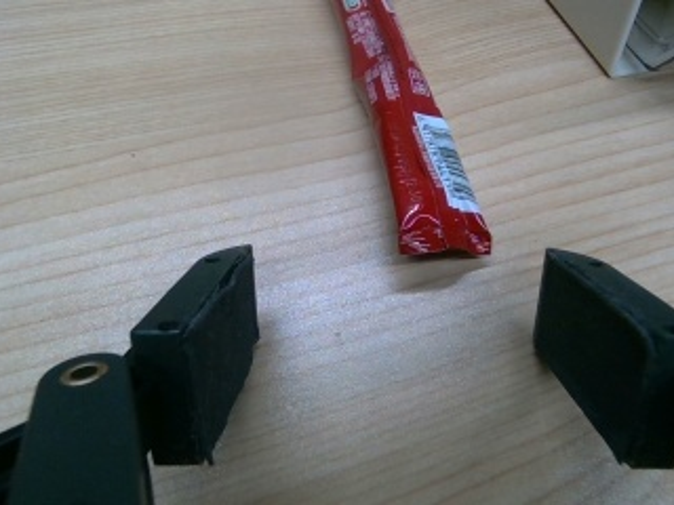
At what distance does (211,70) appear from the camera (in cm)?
15.5

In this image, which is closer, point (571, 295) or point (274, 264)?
point (571, 295)

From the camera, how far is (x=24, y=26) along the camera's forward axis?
0.546ft

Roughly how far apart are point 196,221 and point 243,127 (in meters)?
0.036

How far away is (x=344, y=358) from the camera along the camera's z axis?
0.106 metres

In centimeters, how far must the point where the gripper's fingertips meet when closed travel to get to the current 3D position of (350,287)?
1.1

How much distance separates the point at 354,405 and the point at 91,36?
0.156m

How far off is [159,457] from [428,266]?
7.5 cm

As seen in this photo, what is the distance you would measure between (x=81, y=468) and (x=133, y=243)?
82mm

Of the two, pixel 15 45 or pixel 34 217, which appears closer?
pixel 34 217

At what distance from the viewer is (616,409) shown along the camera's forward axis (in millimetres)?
66

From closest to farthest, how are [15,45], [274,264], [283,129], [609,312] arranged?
[609,312], [274,264], [283,129], [15,45]

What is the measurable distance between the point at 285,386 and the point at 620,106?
0.137 m

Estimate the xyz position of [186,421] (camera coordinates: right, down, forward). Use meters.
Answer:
(-0.022, 0.025, 0.067)

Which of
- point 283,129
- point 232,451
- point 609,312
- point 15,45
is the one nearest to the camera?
point 609,312

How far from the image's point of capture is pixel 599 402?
0.070 meters

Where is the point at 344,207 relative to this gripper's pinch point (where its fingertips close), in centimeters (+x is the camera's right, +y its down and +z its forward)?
(-1.2, -2.0, 1.4)

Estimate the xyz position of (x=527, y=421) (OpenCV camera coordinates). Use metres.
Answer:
(0.042, 0.037, 0.098)

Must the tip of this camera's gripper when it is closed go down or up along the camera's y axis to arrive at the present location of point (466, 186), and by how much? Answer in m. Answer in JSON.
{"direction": "up", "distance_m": 0.025}

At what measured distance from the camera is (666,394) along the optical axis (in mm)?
60

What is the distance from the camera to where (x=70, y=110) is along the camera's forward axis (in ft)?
0.478

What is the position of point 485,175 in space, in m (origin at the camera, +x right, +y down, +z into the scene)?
(0.043, -0.022, 0.132)

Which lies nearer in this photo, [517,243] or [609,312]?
[609,312]

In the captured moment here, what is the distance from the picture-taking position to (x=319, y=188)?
130mm

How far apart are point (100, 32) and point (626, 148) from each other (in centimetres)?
18.1

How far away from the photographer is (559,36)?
163 mm

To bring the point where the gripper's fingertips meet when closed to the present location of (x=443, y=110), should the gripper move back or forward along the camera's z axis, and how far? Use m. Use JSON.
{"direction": "forward", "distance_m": 0.032}
